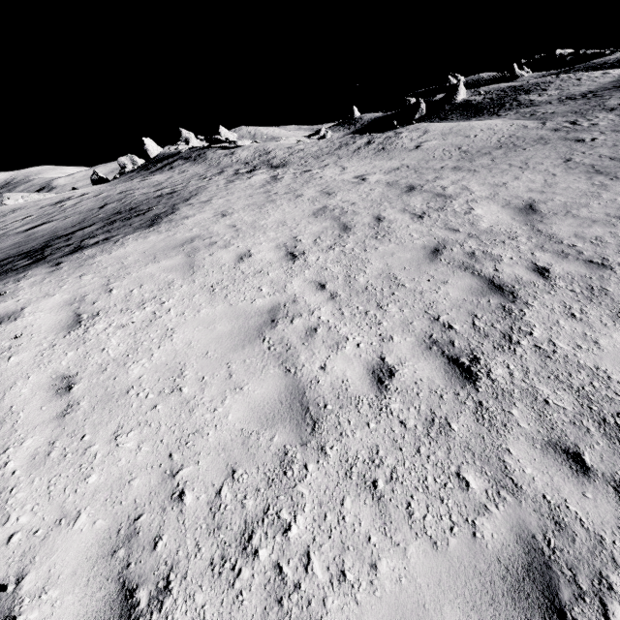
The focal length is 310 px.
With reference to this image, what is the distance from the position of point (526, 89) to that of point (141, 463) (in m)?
59.6

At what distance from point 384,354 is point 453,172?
38.5ft

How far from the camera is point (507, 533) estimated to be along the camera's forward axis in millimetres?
2621

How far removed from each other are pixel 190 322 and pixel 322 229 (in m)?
4.56

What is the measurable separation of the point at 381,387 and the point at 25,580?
3719mm

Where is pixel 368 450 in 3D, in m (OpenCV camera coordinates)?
(0.61, 1.47, 3.24)

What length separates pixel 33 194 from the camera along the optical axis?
74.6ft

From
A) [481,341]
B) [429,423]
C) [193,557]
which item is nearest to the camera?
[193,557]

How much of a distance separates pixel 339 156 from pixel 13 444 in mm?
22602

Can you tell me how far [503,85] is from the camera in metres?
51.6

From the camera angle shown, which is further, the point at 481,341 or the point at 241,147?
the point at 241,147

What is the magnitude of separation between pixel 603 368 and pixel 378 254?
418cm

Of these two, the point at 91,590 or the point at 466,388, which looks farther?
the point at 466,388

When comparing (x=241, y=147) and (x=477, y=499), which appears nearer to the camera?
(x=477, y=499)

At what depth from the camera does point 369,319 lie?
5.06m

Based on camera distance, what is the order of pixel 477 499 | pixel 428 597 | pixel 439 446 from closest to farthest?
pixel 428 597 → pixel 477 499 → pixel 439 446

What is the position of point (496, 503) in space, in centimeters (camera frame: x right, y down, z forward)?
(169, 175, 280)

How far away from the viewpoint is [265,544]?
2646 millimetres

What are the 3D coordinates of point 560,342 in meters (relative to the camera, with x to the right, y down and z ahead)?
(3.46, 0.45, 4.28)

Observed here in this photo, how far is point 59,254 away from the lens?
8320 mm

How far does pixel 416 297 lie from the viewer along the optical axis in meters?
5.43

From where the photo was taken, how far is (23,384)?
13.4ft

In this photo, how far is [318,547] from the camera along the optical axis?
2611mm
